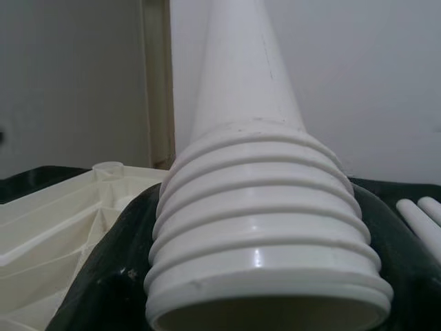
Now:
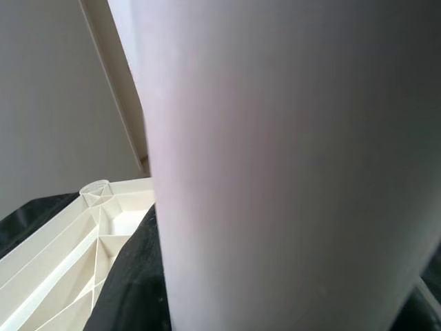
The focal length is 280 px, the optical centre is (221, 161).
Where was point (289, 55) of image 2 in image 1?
out of view
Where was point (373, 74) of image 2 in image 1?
out of view
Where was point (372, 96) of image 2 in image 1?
out of view
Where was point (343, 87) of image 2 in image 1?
out of view
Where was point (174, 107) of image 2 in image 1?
out of view
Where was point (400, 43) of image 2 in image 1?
out of view
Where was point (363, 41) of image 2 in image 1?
out of view
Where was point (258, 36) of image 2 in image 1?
out of view
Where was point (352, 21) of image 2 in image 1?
out of view
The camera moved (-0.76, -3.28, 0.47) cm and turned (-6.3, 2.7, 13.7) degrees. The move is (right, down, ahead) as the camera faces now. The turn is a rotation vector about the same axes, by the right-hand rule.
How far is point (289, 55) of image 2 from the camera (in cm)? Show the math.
Same point in image 1: out of view, so can't triangulate
Depth ≈ 4.4 cm
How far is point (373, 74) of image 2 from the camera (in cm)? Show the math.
Same point in image 1: out of view, so can't triangulate
Depth ≈ 4.3 cm
